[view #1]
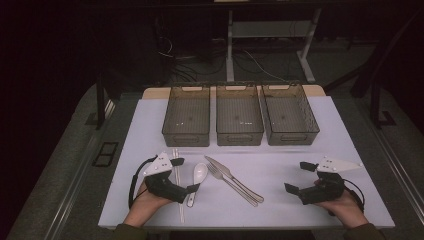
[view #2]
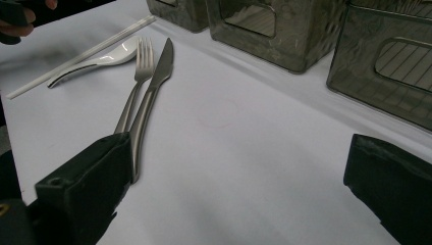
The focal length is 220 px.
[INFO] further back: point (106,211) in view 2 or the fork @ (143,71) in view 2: The fork @ (143,71) in view 2.
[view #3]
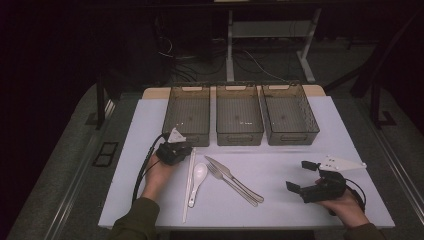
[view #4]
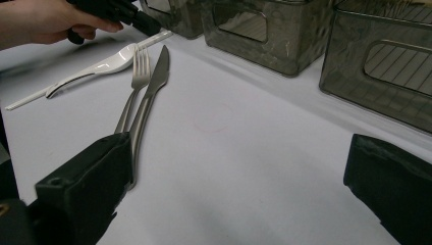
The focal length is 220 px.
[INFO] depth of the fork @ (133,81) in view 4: 27.9 cm.
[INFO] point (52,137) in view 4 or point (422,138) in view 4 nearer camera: Point (422,138) in view 4.
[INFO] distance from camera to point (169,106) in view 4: 23.9 cm.
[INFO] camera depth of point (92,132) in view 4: 23.1 cm.
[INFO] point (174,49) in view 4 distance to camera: 33.0 cm.
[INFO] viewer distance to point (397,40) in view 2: 15.2 cm.
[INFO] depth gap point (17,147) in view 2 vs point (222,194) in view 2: 6.5 cm.
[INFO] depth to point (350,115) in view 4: 19.0 cm.
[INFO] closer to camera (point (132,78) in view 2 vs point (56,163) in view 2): Point (56,163) in view 2.
